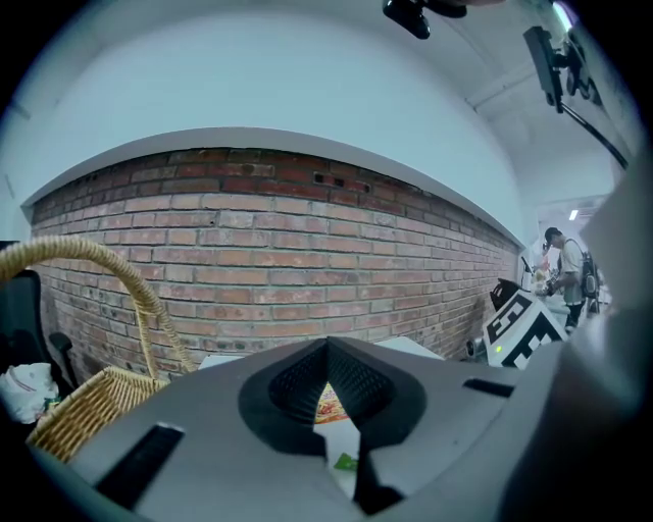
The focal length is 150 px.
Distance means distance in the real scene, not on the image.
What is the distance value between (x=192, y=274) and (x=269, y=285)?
256mm

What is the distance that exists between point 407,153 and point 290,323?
2.426 ft

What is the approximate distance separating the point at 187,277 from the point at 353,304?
57.7 cm

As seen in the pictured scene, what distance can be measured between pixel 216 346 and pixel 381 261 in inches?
26.48

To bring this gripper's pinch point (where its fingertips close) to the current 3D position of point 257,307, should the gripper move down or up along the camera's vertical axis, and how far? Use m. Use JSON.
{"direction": "down", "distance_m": 0.091}

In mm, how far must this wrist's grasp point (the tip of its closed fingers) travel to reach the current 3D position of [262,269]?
410

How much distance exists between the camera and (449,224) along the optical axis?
0.737 metres

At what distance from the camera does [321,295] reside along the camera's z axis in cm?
52.1

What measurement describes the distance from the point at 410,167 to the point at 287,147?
16.90 inches

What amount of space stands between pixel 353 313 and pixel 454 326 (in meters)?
0.817

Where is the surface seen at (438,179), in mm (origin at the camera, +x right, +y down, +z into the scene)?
(468, -343, 512)

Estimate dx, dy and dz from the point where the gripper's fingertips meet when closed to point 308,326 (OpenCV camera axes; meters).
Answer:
(-0.066, 0.170, 0.399)

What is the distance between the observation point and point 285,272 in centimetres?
48.4

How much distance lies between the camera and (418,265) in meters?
0.656

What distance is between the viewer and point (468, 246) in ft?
2.694

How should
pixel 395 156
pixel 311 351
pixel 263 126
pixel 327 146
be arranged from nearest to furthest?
pixel 311 351
pixel 263 126
pixel 327 146
pixel 395 156

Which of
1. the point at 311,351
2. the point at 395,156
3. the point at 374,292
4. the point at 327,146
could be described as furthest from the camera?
the point at 374,292

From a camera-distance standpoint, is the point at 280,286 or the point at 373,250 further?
the point at 373,250

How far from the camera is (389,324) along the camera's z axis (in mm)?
613

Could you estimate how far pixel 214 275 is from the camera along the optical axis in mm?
420

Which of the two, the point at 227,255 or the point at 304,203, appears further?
the point at 304,203

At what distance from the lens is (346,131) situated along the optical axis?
38.5cm

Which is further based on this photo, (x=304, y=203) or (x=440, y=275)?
(x=440, y=275)

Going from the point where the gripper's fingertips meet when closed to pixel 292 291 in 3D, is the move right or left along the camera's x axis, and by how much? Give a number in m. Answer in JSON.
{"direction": "left", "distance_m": 0.116}

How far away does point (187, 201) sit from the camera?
0.383 metres

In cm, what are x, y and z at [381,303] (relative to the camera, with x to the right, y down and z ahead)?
(22.6, 16.7, 59.5)

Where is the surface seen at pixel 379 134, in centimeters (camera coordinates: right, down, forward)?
(18.2, -43.8, 42.1)
